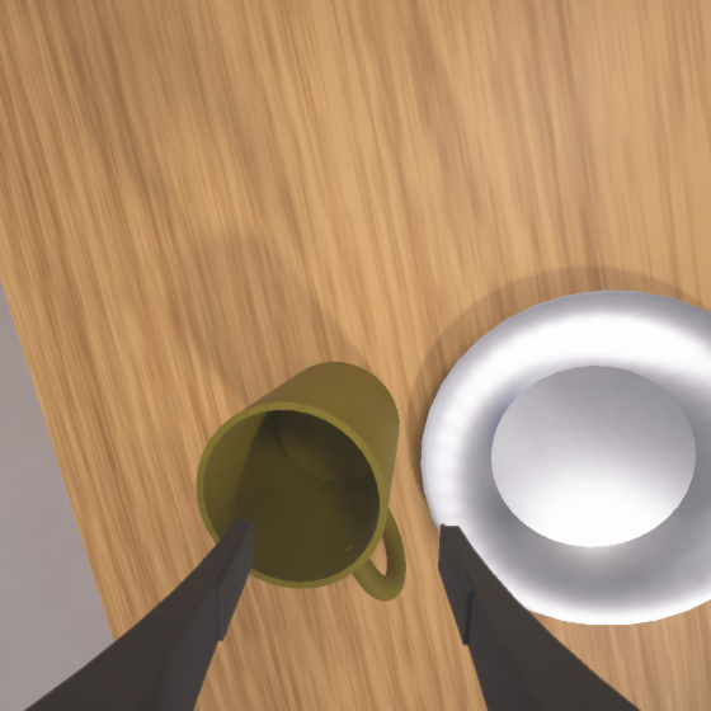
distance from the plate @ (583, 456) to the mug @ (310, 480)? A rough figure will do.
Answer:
158 millimetres
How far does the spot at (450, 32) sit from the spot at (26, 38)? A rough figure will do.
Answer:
251 millimetres
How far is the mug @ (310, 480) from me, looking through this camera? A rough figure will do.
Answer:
251 millimetres
